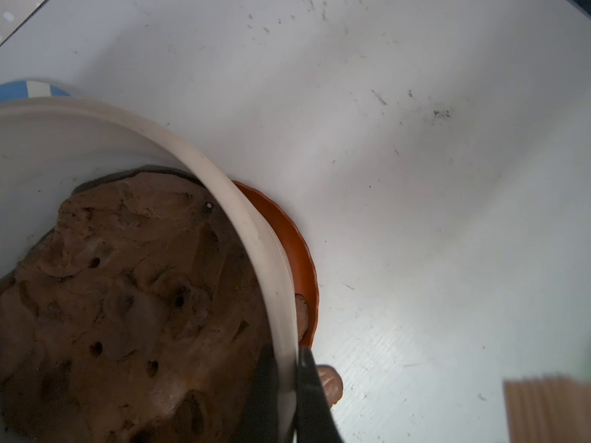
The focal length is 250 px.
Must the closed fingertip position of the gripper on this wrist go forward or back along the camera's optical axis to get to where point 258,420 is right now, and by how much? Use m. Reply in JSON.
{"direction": "back", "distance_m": 0.033}

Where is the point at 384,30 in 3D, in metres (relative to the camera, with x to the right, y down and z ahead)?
(0.100, -0.202, 0.280)

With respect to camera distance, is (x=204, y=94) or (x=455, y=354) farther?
(x=204, y=94)

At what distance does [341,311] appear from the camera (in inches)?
10.05

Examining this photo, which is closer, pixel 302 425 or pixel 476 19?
pixel 302 425

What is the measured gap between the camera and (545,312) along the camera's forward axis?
0.25 meters

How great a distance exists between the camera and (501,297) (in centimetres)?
25.5

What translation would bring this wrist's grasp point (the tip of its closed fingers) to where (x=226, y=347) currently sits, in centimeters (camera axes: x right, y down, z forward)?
(-3.4, 1.5, 3.8)

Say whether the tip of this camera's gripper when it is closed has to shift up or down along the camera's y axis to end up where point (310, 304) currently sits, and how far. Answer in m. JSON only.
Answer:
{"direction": "down", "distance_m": 0.027}

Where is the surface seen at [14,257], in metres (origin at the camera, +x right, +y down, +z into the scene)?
(-0.158, 0.019, 0.134)

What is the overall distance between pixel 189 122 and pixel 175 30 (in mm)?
108

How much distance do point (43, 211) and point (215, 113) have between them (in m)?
0.18

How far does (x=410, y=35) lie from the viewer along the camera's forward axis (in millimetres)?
279

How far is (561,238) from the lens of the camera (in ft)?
0.85

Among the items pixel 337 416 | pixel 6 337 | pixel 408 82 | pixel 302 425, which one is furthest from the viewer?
pixel 408 82

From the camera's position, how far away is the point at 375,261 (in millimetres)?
259

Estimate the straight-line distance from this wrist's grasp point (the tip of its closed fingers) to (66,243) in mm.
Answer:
129

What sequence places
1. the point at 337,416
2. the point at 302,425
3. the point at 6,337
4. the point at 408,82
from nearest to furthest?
the point at 302,425 < the point at 6,337 < the point at 337,416 < the point at 408,82

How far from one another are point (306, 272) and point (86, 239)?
176 mm

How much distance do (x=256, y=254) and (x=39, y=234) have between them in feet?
0.47

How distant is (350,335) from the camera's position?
0.831 ft

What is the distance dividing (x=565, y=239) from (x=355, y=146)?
227 millimetres

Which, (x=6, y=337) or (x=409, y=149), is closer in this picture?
(x=6, y=337)

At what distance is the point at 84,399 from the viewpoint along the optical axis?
0.403 ft

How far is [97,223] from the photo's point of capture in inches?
5.23

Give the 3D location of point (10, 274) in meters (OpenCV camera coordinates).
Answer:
(-0.161, 0.028, 0.135)

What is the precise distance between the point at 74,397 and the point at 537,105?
0.44 meters
